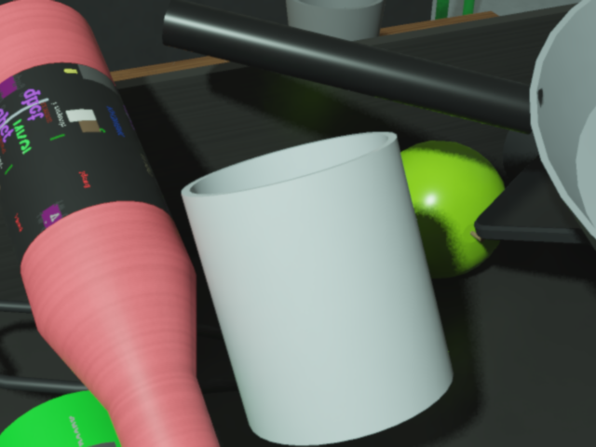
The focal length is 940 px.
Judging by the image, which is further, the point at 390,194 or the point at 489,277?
the point at 489,277

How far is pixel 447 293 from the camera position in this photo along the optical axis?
0.534 metres

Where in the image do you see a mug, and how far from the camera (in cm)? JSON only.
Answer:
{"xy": [321, 289], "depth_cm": 30.8}

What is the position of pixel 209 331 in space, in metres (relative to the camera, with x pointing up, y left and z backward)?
(-0.049, 0.040, -0.424)

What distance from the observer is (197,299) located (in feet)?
1.727

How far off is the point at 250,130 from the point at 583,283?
213mm

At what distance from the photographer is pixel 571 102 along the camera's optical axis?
0.447 meters

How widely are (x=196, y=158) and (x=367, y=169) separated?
229 millimetres

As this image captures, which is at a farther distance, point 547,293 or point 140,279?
point 547,293

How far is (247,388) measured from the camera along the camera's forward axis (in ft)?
1.103

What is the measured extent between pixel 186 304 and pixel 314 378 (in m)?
0.053

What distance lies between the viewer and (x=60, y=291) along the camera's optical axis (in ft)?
1.052

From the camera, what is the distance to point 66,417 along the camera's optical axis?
0.349 meters

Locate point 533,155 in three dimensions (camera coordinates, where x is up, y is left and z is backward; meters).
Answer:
(0.041, -0.144, -0.572)

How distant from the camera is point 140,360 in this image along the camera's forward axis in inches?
12.29

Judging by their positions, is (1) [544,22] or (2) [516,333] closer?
(2) [516,333]

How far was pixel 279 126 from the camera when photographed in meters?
0.536

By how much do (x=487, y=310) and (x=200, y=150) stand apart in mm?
183
